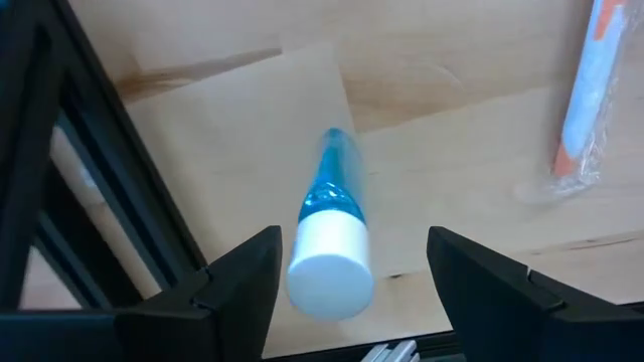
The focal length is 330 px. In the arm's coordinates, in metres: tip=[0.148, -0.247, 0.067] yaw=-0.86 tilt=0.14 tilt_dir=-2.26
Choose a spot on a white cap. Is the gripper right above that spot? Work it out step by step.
White cap: at (330, 241)
Spot straight below the gripper: (354, 240)
Error right in the picture: about -0.009 m
Error up in the picture: about 0.016 m
Picture right, in the arm's axes = (cos(yaw), sin(yaw)) = (cos(-0.86), sin(-0.86)) = (0.652, -0.758)
Picture up, in the arm's axes = (-sin(yaw), cos(yaw)) = (0.758, 0.652)
Move = error right * picture right + error up * picture up = -0.009 * (0.652, -0.758) + 0.016 * (0.758, 0.652) = (0.006, 0.017) m
New position = tip + move = (0.148, -0.247) + (0.006, 0.017) = (0.154, -0.230) m
Distance to move = sqrt(0.006^2 + 0.017^2) = 0.018 m
Lined up (within 0.02 m)? 0.018 < 0.02, so yes
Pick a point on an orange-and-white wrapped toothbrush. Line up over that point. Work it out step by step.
Orange-and-white wrapped toothbrush: at (587, 96)
Spot straight below the gripper: (354, 240)
Error right in the picture: about 0.101 m
Error up in the picture: about 0.037 m
Picture right, in the arm's axes = (cos(yaw), sin(yaw)) = (cos(-0.86), sin(-0.86)) = (0.652, -0.758)
Picture up, in the arm's axes = (-sin(yaw), cos(yaw)) = (0.758, 0.652)
Move = error right * picture right + error up * picture up = 0.101 * (0.652, -0.758) + 0.037 * (0.758, 0.652) = (0.094, -0.052) m
New position = tip + move = (0.148, -0.247) + (0.094, -0.052) = (0.242, -0.299) m
Distance to move = sqrt(0.094^2 + (-0.052)^2) = 0.107 m
Already lined up (within 0.02 m)? 0.107 >= 0.02, so no
